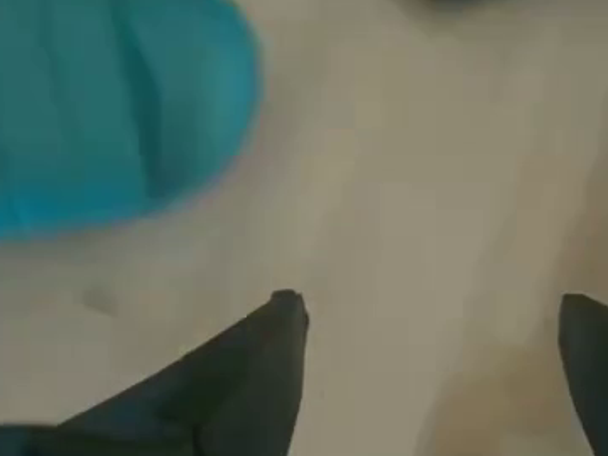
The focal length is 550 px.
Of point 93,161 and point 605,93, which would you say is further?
point 605,93

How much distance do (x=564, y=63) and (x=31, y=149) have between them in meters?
0.28

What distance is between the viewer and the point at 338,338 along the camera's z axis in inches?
10.98

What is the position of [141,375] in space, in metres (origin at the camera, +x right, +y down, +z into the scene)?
(-0.075, 0.070, 0.268)

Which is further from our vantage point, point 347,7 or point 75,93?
point 347,7

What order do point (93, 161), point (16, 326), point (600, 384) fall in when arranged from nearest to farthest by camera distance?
1. point (600, 384)
2. point (93, 161)
3. point (16, 326)

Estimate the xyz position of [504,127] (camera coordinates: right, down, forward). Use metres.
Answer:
(0.113, -0.057, 0.298)

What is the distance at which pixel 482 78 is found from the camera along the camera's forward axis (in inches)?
11.77

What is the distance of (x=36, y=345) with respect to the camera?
0.27m

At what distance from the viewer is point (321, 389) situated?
0.28 meters

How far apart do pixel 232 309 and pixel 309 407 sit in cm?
6.3

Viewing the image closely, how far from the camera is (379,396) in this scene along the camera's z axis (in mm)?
279

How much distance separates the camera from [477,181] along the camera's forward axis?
294 millimetres

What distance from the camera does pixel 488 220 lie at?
29.3cm

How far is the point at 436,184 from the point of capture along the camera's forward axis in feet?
0.95

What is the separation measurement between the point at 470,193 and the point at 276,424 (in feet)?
0.75

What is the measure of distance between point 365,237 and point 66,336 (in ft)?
0.49

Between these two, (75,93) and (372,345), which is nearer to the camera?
(75,93)

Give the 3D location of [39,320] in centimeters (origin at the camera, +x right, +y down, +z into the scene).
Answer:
(-11.8, 4.2, 26.5)

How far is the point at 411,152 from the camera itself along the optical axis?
291 millimetres

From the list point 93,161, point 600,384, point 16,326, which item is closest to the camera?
point 600,384
